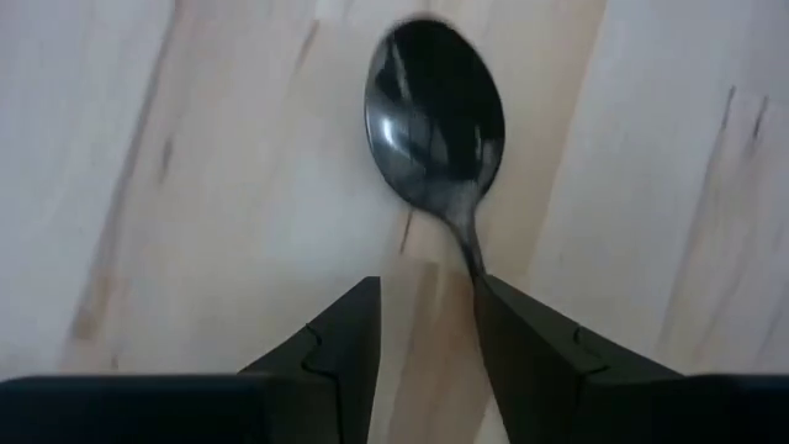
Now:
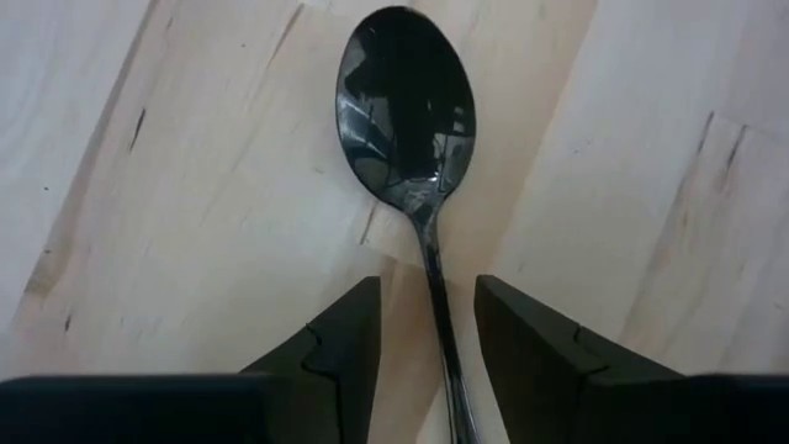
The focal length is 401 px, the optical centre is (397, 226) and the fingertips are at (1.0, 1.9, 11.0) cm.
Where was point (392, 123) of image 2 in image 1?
[423, 128]
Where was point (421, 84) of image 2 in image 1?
[450, 90]
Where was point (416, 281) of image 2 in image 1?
[459, 285]
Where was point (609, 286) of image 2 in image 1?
[646, 277]
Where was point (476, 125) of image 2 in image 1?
[504, 124]
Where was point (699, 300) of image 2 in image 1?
[737, 282]
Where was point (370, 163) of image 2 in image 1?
[402, 170]
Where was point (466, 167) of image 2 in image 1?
[498, 165]
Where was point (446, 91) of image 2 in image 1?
[474, 95]
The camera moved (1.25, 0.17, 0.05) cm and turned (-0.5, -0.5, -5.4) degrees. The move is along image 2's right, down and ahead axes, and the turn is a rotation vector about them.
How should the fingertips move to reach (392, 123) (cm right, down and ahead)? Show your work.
Same point in image 1: (423, 128)
Lens distortion: small
Corrected for the turn = (423, 128) rotated by (0.5, 0.5, 5.4) degrees = (436, 127)
Shift in x = 436 - 392 = 44 px
Pixels from centre = 436 - 397 = 39 px
Depth = (focal length × move right - pixels from centre × move ahead) / shift = (401 × 1.25 - 39 × 0.05) / 44 = (501.25 - 1.95) / 44 = 499.3 / 44 = 11.3 cm
Right of the camera = (x - centre x) × depth / focal length = (392 - 397) × 11.3 / 401 = -0.1 cm
Down from the camera = (y - centre y) × depth / focal length = (123 - 226) × 11.3 / 401 = -2.9 cm
Offset = (right, down, depth) - fingertips = (-0.1, -2.9, 11.3) - (1.0, 1.9, 11.0) = (-1.1, -4.8, 0.3) cm
Is that point where the fingertips would close? no
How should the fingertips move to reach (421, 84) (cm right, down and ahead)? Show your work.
Same point in image 1: (450, 90)
Lens distortion: small
Corrected for the turn = (450, 90) rotated by (0.5, 0.5, 5.4) degrees = (467, 92)
Shift in x = 467 - 421 = 46 px
Pixels from centre = 467 - 397 = 70 px
Depth = (focal length × move right - pixels from centre × move ahead) / shift = (401 × 1.25 - 70 × 0.05) / 46 = (501.25 - 3.5) / 46 = 497.75 / 46 = 10.8 cm
Right of the camera = (x - centre x) × depth / focal length = (421 - 397) × 10.8 / 401 = 0.6 cm
Down from the camera = (y - centre y) × depth / focal length = (84 - 226) × 10.8 / 401 = -3.8 cm
Offset = (right, down, depth) - fingertips = (0.6, -3.8, 10.8) - (1.0, 1.9, 11.0) = (-0.4, -5.7, -0.2) cm
Is that point where the fingertips would close? no
